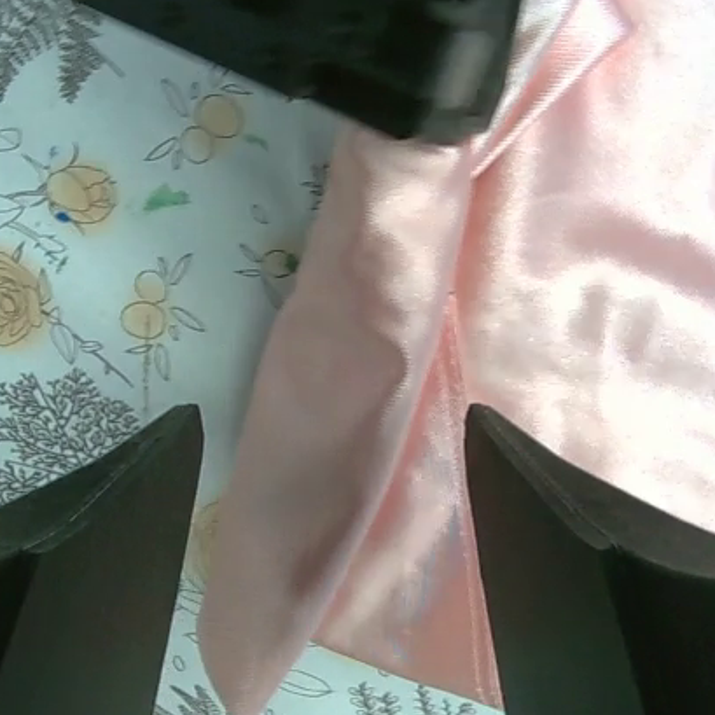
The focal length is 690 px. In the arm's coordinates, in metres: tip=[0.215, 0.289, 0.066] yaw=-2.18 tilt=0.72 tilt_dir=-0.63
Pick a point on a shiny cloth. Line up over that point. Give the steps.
Shiny cloth: at (645, 270)
Where the gripper would land: (330, 386)
Gap right in the picture ≈ 0.090 m
Gap up in the picture ≈ 0.031 m
Picture right, in the arm's axes = (cos(yaw), sin(yaw)) = (cos(-2.18), sin(-2.18)) = (-0.572, -0.820)
Picture up, in the arm's axes = (-sin(yaw), cos(yaw)) = (0.820, -0.572)
Move = gap right × picture right + gap up × picture up = 0.090 × (-0.572, -0.820) + 0.031 × (0.820, -0.572) = (-0.026, -0.092) m
New position = tip + move = (0.215, 0.289) + (-0.026, -0.092) = (0.189, 0.197) m
Distance to move = √((-0.026)² + (-0.092)²) = 0.096 m
Already lined up (within 0.02 m)? 0.096 ≥ 0.02, so no
